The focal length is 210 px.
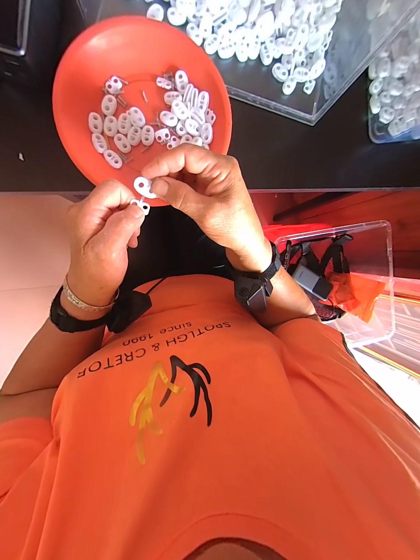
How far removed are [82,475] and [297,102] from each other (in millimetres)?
461

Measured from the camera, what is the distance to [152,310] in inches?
12.82

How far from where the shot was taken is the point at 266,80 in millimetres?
280

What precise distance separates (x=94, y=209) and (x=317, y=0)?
1.195 ft

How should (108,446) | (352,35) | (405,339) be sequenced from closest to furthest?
(108,446) < (352,35) < (405,339)

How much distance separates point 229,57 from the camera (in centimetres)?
26.4

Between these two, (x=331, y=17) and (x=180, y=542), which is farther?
(x=331, y=17)

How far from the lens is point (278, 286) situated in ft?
0.93

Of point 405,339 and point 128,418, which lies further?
point 405,339

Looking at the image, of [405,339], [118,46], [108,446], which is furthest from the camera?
[405,339]

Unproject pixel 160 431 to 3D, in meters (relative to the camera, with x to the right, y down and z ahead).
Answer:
(-0.039, 0.120, 0.163)

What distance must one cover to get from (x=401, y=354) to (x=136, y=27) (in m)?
1.04

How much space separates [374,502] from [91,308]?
0.859ft

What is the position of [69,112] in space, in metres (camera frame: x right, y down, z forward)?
(-0.160, -0.191, 0.234)

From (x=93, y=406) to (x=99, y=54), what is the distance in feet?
1.21

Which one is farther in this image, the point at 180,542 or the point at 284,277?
the point at 284,277

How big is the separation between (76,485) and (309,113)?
46.4 centimetres

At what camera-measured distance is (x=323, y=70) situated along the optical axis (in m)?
0.28

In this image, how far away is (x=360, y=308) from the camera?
0.56 metres

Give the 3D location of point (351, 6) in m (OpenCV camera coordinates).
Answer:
(0.174, -0.336, 0.253)

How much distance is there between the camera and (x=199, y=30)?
0.25 m

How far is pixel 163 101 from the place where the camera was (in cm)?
26.1

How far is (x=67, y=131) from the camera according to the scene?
235 millimetres
